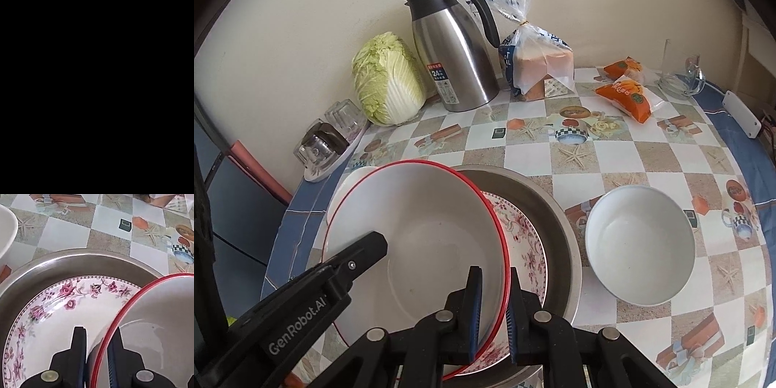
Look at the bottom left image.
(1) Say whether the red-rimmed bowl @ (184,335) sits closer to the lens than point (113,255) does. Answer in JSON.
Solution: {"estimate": true}
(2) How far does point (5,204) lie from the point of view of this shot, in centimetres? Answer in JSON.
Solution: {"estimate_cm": 31.4}
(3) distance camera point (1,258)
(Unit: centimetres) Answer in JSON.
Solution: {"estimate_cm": 20.7}
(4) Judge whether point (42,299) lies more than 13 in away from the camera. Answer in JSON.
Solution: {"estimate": false}
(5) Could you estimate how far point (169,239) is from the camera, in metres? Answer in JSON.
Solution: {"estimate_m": 0.373}
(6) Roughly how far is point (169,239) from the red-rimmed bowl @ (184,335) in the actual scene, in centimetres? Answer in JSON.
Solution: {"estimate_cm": 25.8}
